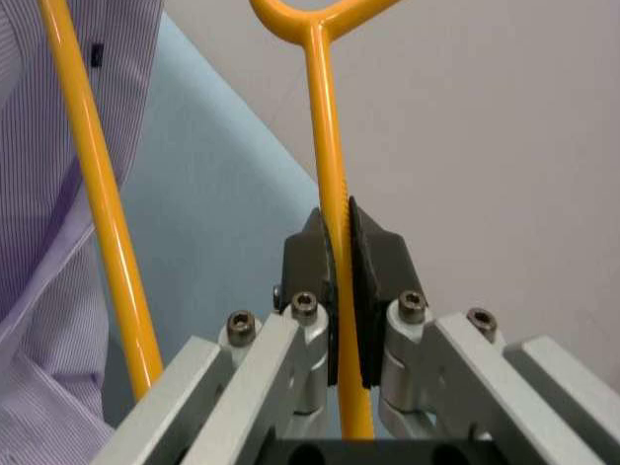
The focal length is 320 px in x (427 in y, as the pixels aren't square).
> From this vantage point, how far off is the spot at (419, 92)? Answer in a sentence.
The estimated depth of the spot at (419, 92) from the camera is 21.6 in.
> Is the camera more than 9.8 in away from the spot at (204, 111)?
Yes.
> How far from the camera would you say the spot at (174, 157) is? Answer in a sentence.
As far as I can tell, the spot at (174, 157) is 21.6 in from the camera.
